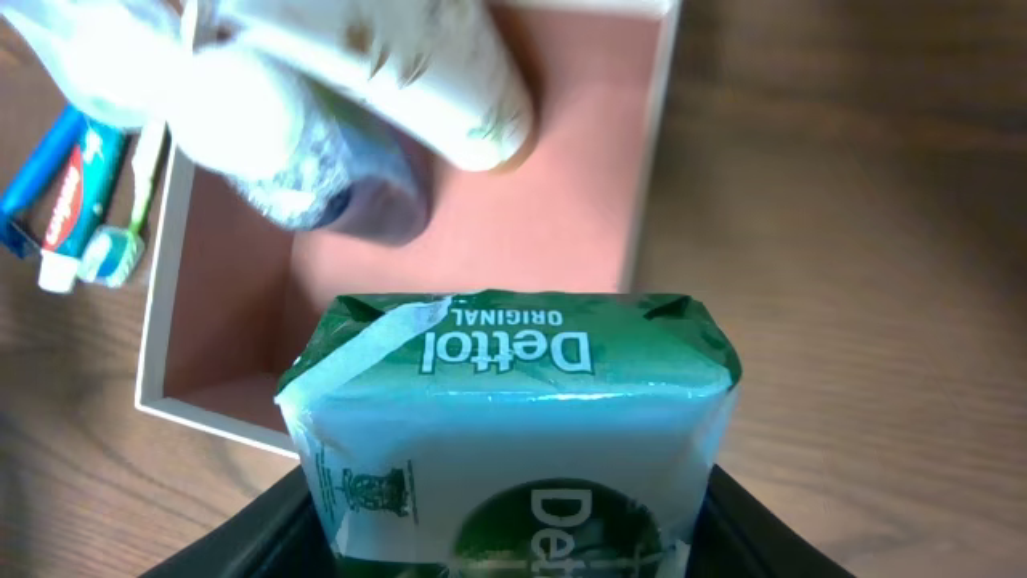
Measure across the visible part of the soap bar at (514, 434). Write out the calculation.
Physical size ≈ 5.0 cm
Endpoints: (291, 434), (721, 434)
Size in pixels = 721 - 291 = 430 px
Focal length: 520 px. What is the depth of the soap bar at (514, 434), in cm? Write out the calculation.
Distance from the camera = focal length × physical size / size in pixels = 520 × 5.0 / 430 = 6.0 cm
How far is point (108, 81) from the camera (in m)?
0.136
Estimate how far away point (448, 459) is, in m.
0.060
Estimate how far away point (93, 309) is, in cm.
33.1
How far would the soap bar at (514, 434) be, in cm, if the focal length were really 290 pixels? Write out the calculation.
Distance from the camera = focal length × physical size / size in pixels = 290 × 5.0 / 430 = 3.4 cm
